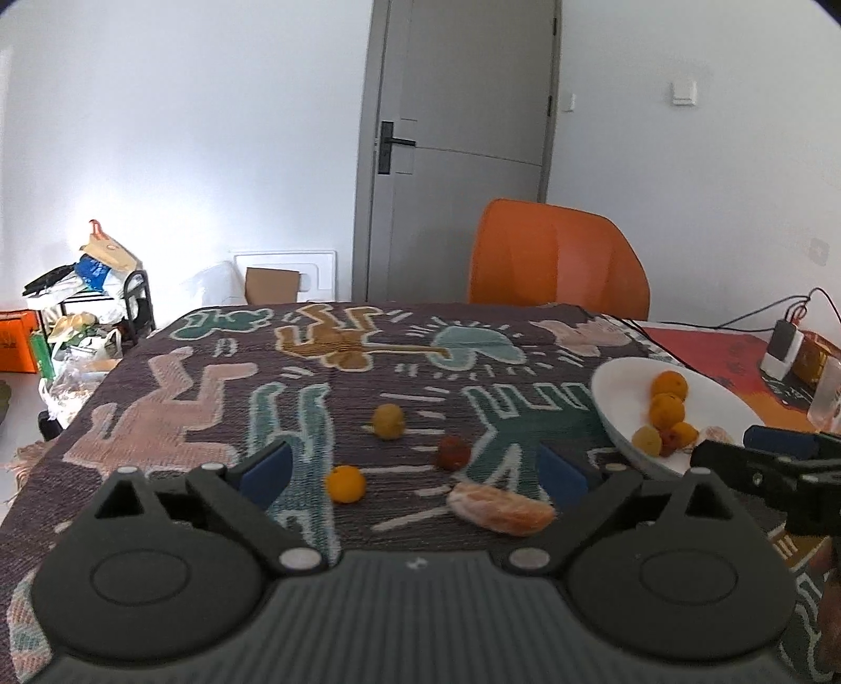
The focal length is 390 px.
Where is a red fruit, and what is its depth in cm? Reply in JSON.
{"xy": [453, 453], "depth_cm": 26.6}
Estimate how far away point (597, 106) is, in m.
1.219
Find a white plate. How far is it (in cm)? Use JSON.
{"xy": [621, 400], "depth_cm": 33.5}
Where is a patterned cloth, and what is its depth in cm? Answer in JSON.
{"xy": [211, 390], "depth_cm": 32.7}
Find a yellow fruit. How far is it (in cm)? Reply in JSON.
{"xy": [388, 421], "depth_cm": 28.7}
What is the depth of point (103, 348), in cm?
116.6
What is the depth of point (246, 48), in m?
1.170
